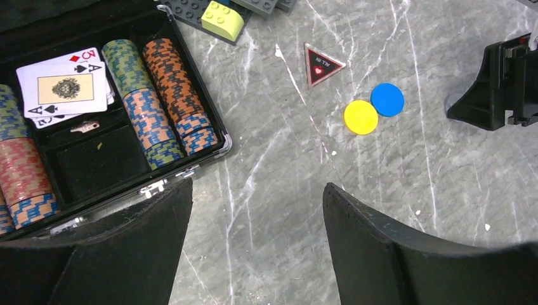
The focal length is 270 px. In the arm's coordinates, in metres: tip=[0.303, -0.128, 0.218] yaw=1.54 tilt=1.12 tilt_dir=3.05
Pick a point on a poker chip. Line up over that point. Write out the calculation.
Poker chip: pixel (38, 208)
Where the gripper would land: (241, 204)
Error right in the image ≈ -0.212 m
Error up in the image ≈ -0.011 m
Image right, in the arm's axes = (cos(yaw), sin(yaw)) = (cos(1.54), sin(1.54)) = (0.031, 1.000)
Image up, in the arm's axes = (-sin(yaw), cos(yaw)) = (-1.000, 0.031)
Move = error right × image right + error up × image up = -0.212 × (0.031, 1.000) + (-0.011) × (-1.000, 0.031) = (0.004, -0.212) m
Target = tip + move = (0.303, -0.128) + (0.004, -0.212) = (0.307, -0.340) m
Length of the move = √(0.004² + (-0.212)²) = 0.212 m
Lined up before the move (within 0.02 m)? 0.212 ≥ 0.02, so no
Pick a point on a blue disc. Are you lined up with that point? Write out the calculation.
Blue disc: pixel (387, 98)
Where the gripper would land: (241, 204)
Error right in the image ≈ 0.203 m
Error up in the image ≈ 0.154 m
Image right, in the arm's axes = (cos(yaw), sin(yaw)) = (cos(1.54), sin(1.54)) = (0.031, 1.000)
Image up, in the arm's axes = (-sin(yaw), cos(yaw)) = (-1.000, 0.031)
Move = error right × image right + error up × image up = 0.203 × (0.031, 1.000) + 0.154 × (-1.000, 0.031) = (-0.148, 0.208) m
Target = tip + move = (0.303, -0.128) + (-0.148, 0.208) = (0.155, 0.080) m
Length of the move = √((-0.148)² + 0.208²) = 0.255 m
Lined up (within 0.02 m)? 0.255 ≥ 0.02, so no
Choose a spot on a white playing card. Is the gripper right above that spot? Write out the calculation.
White playing card: pixel (64, 88)
Where the gripper would land: (241, 204)
Error right in the image ≈ -0.214 m
Error up in the image ≈ 0.127 m
Image right, in the arm's axes = (cos(yaw), sin(yaw)) = (cos(1.54), sin(1.54)) = (0.031, 1.000)
Image up, in the arm's axes = (-sin(yaw), cos(yaw)) = (-1.000, 0.031)
Move = error right × image right + error up × image up = -0.214 × (0.031, 1.000) + 0.127 × (-1.000, 0.031) = (-0.134, -0.210) m
Target = tip + move = (0.303, -0.128) + (-0.134, -0.210) = (0.169, -0.338) m
Length of the move = √((-0.134)² + (-0.210)²) = 0.249 m
Lined up (within 0.02 m)? 0.249 ≥ 0.02, so no
